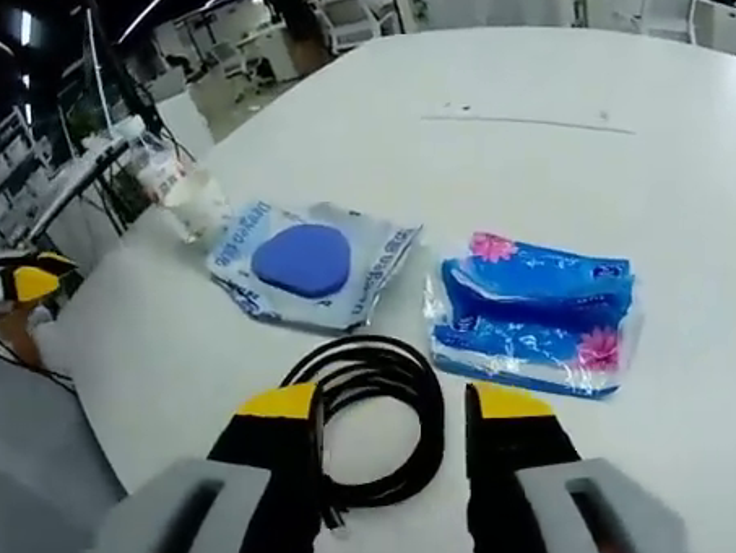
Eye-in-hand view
From the camera, how far is the spot at (x=450, y=438) in cm?
=> 18.2 cm.
Depth estimate for the spot at (x=442, y=485), please. (Unit: cm)
=> 16.5 cm.
Farther one, the spot at (x=403, y=513) or the spot at (x=364, y=4)?
=> The spot at (x=364, y=4).
Tell me the distance from the camera to the spot at (x=229, y=85). (Unit: cm)
=> 392.8 cm.
